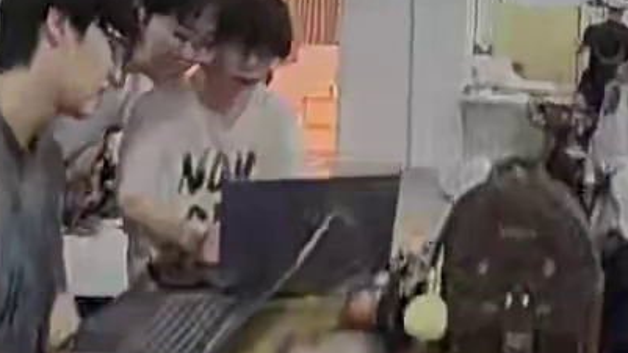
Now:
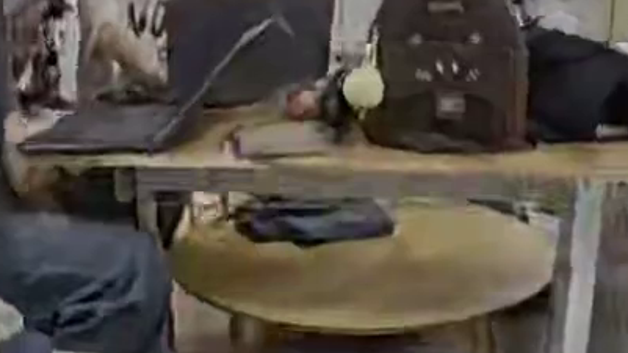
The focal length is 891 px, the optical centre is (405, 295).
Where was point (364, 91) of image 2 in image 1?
[426, 322]
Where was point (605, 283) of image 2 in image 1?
out of view
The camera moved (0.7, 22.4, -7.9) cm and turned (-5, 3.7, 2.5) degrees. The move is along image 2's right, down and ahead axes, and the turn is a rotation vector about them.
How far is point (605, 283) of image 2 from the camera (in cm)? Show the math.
In image 1: out of view, so can't triangulate
Depth by eye ≈ 154.6 cm
